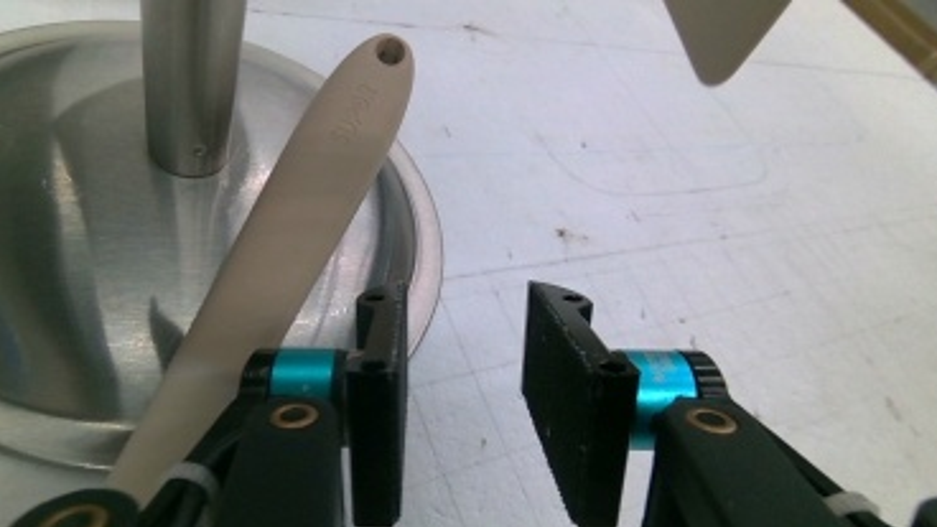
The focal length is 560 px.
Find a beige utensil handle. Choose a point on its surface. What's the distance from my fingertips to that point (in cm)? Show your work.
Where the fingertips would meet: pixel (462, 341), depth ≈ 11.4 cm
Beige utensil handle: pixel (334, 154), depth ≈ 13.4 cm
Forward = object depth - fingertip depth = 13.4 - 11.4 = 2.0 cm
Right of the fingertips ≈ -2.9 cm
Down from the fingertips ≈ -4.4 cm
Straight-line distance = √(forward² + right² + down²) = √(2.0² + (-2.9)² + (-4.4)²) = 5.6 cm
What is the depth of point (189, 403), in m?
0.093
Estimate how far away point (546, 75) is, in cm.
25.5
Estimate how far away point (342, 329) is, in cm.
14.7
